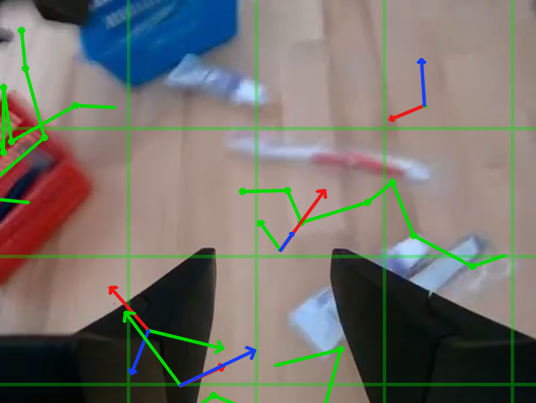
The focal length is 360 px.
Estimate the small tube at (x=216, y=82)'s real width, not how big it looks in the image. around 1.0 inches
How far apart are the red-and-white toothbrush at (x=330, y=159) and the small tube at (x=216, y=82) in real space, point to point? around 4.8 inches
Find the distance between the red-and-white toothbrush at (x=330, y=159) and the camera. around 11.4 inches
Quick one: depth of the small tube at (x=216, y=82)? around 12.6 inches
